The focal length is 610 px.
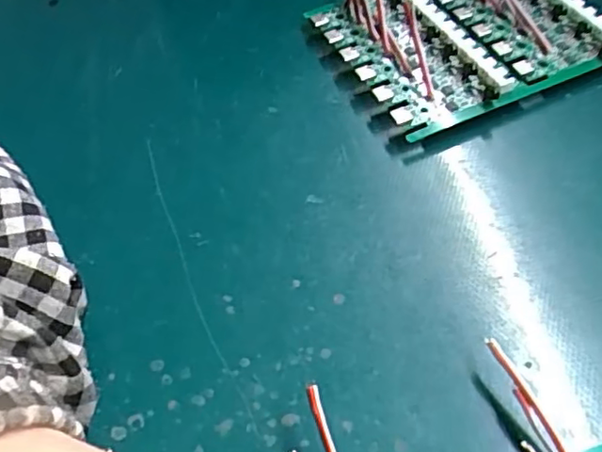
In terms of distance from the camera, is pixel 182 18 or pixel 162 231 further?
pixel 182 18

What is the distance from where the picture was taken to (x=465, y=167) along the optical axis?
0.826 feet

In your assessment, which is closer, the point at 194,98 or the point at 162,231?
the point at 162,231

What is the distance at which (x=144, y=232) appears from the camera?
0.814 feet

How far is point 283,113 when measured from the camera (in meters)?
0.28

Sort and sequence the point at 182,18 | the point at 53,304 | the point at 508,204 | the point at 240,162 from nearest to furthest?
the point at 53,304 → the point at 508,204 → the point at 240,162 → the point at 182,18

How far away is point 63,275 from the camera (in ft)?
0.64

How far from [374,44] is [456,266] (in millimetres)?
120

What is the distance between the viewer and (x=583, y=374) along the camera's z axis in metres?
0.20

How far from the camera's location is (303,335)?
21.4cm

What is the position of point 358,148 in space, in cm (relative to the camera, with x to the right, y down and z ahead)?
(2.5, -3.4, 26.6)

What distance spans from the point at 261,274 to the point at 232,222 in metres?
0.03

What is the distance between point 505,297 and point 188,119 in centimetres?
15.9

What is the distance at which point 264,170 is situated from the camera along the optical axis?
0.855 feet

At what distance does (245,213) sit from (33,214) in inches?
3.09

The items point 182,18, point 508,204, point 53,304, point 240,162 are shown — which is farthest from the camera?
point 182,18

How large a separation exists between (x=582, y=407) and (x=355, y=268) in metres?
0.09

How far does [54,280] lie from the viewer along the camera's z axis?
0.628ft

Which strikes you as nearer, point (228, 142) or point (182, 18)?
point (228, 142)

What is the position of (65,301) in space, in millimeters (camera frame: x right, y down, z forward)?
(-73, 24, 194)

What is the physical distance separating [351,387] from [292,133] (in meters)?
0.12

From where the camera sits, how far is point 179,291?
229mm

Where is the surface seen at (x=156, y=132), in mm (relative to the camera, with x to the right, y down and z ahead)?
(-66, -43, 280)
